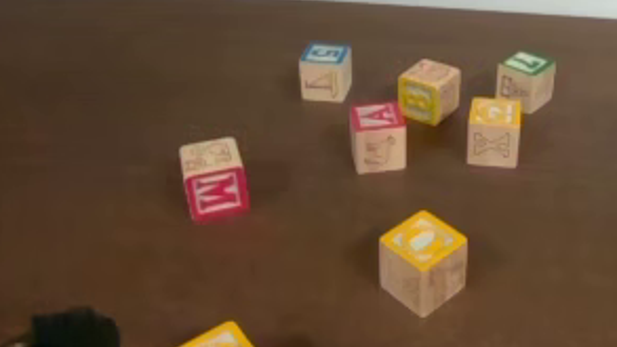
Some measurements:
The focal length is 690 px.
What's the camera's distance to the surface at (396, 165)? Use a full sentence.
The surface at (396, 165) appears at a camera distance of 431 mm.

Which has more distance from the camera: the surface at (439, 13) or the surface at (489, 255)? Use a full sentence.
Measured from the camera, the farther of the surface at (489, 255) and the surface at (439, 13) is the surface at (439, 13).

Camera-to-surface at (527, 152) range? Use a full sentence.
In this image, the depth of the surface at (527, 152) is roughly 434 mm.

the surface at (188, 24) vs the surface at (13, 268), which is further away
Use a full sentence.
As for the surface at (188, 24) and the surface at (13, 268), the farther away is the surface at (188, 24).

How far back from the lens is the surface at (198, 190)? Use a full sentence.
The z-distance from the camera to the surface at (198, 190) is 401 mm.

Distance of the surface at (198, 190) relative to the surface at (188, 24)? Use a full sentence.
The real-world distance between the surface at (188, 24) and the surface at (198, 190) is approximately 286 mm.

